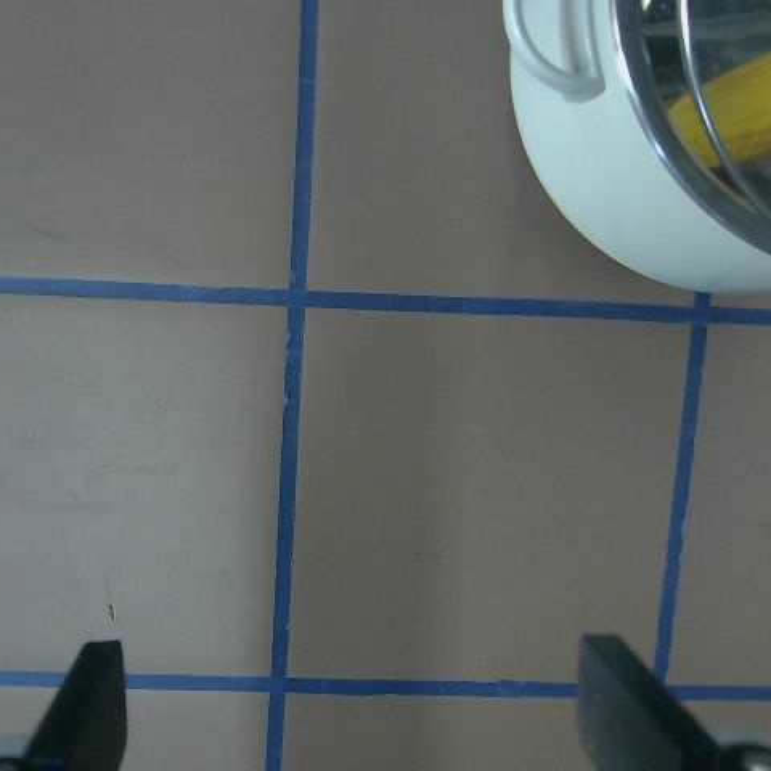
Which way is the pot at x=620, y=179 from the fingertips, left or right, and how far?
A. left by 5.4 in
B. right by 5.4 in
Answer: B.
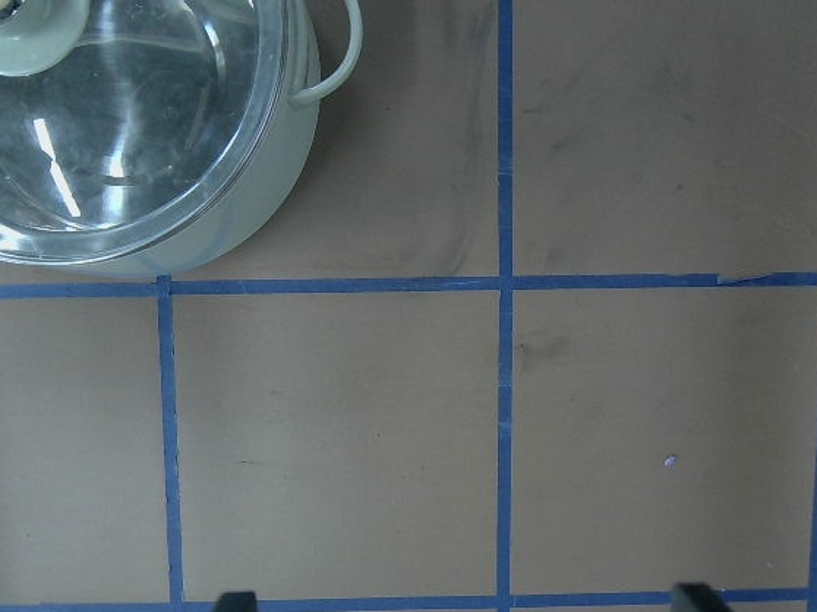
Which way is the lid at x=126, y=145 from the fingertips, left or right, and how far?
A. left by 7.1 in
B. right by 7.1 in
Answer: A.
